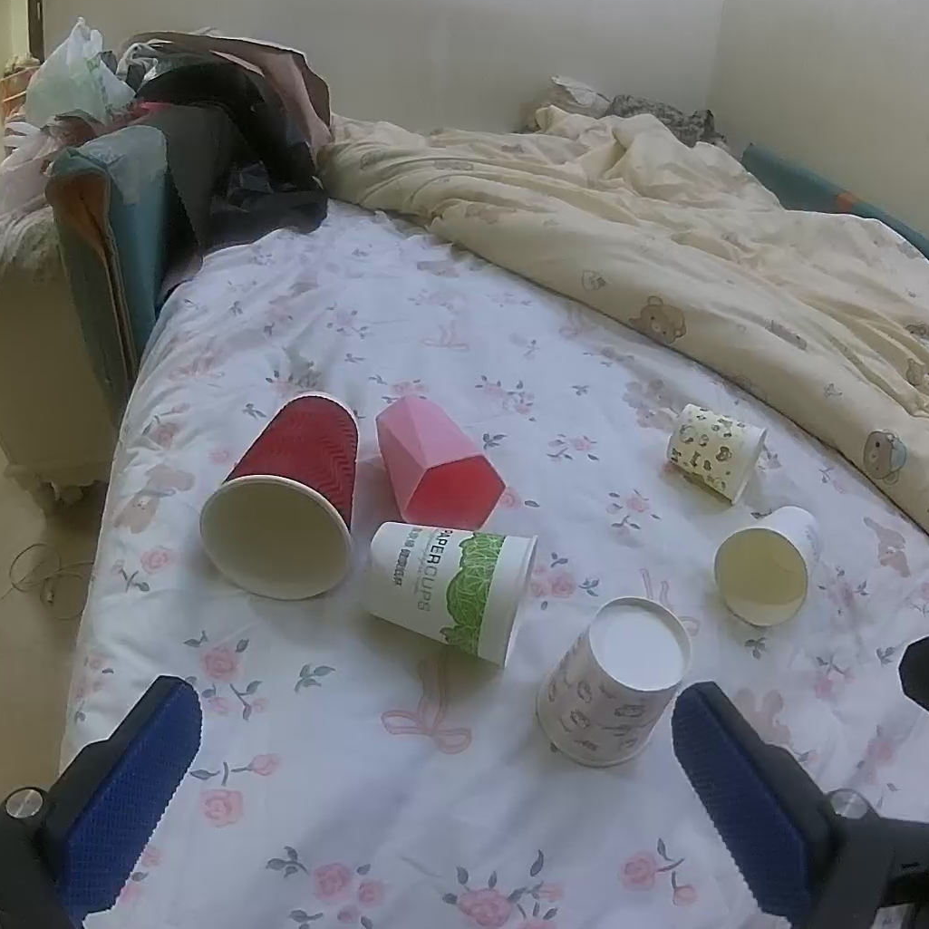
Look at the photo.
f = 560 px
Between the green-and-white cup @ (455, 592) and the pink cup @ (437, 474), the one lying at greater depth is the pink cup.
Of the two, the patterned paper cup @ (614, 682) and the red cup @ (287, 497), the one nearest the camera is the patterned paper cup.
From the lens, the flowered bedsheet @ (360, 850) is about 22 centimetres away.
Relative to the camera, the small printed cup @ (713, 451) sits at a depth of 40 centimetres.
The width across the green-and-white cup @ (455, 592) works out to 8 centimetres.
